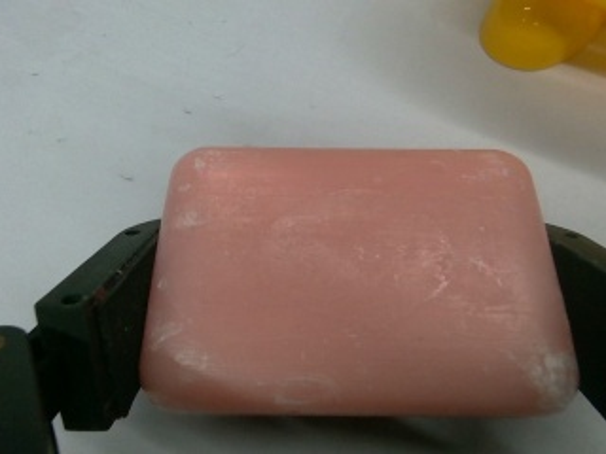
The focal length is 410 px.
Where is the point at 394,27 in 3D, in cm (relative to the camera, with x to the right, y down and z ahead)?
(3.2, -6.9, 14.1)

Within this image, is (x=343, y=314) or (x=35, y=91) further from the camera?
(x=35, y=91)

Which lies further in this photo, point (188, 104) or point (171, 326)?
point (188, 104)

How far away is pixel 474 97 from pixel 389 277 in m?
0.086

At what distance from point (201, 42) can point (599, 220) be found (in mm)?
133

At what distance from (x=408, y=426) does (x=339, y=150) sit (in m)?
0.062

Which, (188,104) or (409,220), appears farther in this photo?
(188,104)

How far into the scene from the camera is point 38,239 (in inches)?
4.29

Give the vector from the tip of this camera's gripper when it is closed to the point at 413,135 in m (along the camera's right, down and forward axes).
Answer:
(0.022, -0.036, 0.010)

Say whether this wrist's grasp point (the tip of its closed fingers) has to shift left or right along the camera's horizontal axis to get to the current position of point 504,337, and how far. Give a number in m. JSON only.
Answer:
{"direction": "right", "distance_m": 0.022}

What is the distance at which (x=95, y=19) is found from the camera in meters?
0.143

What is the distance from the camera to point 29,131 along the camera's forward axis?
12.4 cm

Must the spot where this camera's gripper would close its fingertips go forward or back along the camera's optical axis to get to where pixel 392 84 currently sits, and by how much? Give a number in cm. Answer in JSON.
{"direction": "forward", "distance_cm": 1.8}

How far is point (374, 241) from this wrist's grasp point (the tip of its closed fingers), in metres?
0.040

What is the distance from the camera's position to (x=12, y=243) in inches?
4.28

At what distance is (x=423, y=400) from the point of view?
63 millimetres

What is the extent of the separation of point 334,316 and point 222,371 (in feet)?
0.065

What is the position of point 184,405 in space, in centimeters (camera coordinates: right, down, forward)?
(-1.9, 2.9, 6.6)

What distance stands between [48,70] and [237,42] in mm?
62

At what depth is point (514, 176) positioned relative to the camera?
77 mm

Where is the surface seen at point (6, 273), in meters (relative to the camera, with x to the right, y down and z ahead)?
(-0.076, 0.012, 0.105)

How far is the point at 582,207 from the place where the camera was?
0.367 ft

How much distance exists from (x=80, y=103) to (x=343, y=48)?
0.282 ft

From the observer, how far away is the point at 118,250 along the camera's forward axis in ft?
0.256

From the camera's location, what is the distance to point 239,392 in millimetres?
64
